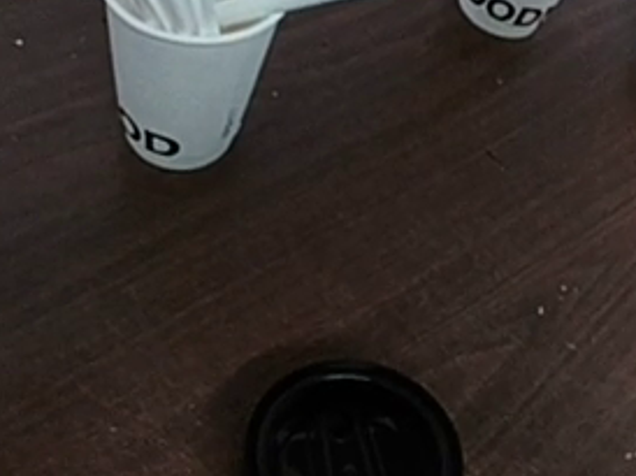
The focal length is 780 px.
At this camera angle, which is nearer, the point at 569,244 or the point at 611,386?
the point at 611,386

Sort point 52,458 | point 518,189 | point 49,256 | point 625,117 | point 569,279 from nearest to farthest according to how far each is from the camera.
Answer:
point 52,458 < point 49,256 < point 569,279 < point 518,189 < point 625,117

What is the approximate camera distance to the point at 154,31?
304mm

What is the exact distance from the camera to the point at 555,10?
540 millimetres

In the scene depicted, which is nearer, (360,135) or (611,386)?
(611,386)

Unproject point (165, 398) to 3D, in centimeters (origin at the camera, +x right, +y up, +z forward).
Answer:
(-6.9, -7.1, 34.2)

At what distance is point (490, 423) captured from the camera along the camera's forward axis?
0.364 metres

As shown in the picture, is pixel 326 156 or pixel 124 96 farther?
pixel 326 156

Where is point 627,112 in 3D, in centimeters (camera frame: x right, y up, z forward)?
(21.0, 8.5, 49.7)

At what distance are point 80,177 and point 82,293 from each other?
2.56 inches

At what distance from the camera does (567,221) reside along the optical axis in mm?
438

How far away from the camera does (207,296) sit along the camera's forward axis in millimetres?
371

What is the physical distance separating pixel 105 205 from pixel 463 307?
18.8 cm

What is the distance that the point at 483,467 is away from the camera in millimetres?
352

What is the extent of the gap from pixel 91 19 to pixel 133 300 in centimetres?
18.4

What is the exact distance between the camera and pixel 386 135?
1.455 ft

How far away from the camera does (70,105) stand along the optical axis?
16.18 inches

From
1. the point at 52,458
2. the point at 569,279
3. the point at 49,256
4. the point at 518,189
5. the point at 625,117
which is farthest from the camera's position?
the point at 625,117

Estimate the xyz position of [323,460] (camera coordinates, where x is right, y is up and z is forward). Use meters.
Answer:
(0.001, -0.093, 0.321)

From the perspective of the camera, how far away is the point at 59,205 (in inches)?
14.94

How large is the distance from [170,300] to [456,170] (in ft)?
0.591

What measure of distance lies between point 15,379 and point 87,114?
151mm
